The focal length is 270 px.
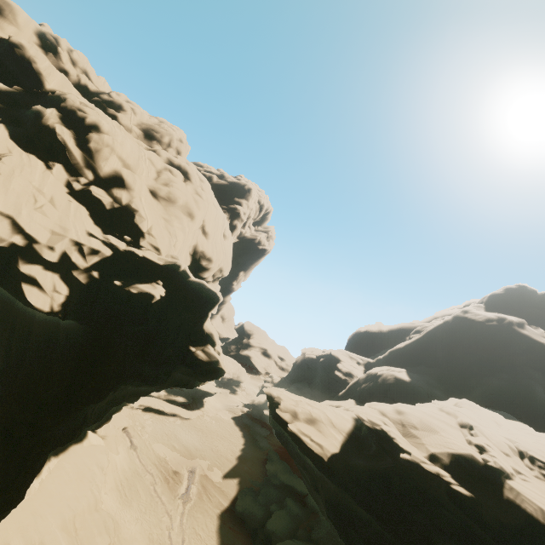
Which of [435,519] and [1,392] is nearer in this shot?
[1,392]

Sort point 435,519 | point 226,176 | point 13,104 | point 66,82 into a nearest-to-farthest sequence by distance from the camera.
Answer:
1. point 435,519
2. point 13,104
3. point 66,82
4. point 226,176

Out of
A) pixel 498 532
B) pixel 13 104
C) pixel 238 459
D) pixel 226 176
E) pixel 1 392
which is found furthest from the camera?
pixel 226 176

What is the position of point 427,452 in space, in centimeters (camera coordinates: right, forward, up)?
(1006, 1773, -1172)

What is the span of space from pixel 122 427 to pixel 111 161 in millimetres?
33456

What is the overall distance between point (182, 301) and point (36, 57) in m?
30.5

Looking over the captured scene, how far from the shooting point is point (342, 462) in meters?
19.5

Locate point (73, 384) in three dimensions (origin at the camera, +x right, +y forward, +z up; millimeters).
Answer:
(-10923, 14969, -6151)

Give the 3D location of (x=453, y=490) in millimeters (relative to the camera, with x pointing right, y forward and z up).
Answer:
(10480, 15781, -12650)

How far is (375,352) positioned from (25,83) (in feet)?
267

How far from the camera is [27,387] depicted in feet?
45.0

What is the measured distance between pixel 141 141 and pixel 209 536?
44.2 metres

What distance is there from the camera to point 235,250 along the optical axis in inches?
2343

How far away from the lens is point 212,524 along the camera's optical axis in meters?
29.6

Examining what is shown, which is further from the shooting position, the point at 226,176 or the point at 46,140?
the point at 226,176

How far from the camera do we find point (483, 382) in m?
42.6

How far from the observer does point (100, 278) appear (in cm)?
1567

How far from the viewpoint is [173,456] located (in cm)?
3631

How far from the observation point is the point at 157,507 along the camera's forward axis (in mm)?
29188

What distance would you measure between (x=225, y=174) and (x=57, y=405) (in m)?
46.4

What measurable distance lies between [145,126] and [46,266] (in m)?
27.6

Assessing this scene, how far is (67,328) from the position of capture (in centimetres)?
1577

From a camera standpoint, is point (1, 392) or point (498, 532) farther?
point (498, 532)
